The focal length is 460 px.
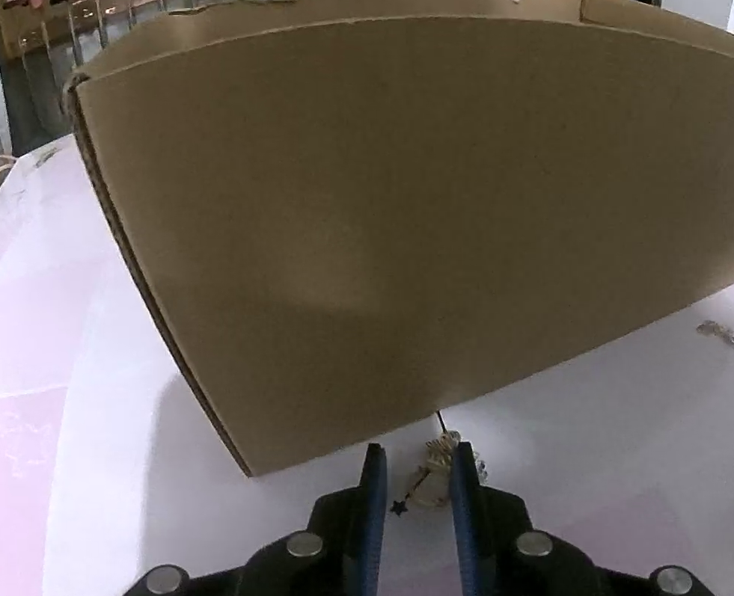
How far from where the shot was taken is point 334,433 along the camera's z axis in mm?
126

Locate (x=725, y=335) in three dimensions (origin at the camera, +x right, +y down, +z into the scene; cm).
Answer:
(15.4, 1.2, 15.4)

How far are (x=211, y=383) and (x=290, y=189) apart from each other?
4.8 cm

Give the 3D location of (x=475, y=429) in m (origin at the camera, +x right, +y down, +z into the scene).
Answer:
(0.033, 0.040, 0.135)

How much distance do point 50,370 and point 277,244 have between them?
0.518 ft

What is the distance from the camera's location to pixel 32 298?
20.9 cm

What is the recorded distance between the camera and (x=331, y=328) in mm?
99

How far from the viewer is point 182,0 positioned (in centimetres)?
171.2

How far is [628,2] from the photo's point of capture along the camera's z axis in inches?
9.33

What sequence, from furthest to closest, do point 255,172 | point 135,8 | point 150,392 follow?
1. point 135,8
2. point 150,392
3. point 255,172

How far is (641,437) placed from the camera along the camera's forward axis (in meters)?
0.125

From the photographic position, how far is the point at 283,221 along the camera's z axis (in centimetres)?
7.8

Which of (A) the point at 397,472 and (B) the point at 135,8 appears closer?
(A) the point at 397,472

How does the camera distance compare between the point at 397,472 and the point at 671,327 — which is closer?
the point at 397,472

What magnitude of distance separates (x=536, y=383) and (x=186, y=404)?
0.398ft

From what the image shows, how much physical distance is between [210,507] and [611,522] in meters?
0.118

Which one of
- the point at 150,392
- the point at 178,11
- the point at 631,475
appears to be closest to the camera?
the point at 631,475

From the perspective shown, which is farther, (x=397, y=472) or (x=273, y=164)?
(x=397, y=472)

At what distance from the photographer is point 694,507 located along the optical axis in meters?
0.104

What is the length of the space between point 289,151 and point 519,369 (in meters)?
0.105

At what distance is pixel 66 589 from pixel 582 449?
0.561ft

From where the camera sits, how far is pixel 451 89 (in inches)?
2.77

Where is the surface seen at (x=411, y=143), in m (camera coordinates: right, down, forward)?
(0.007, -0.027, 0.076)
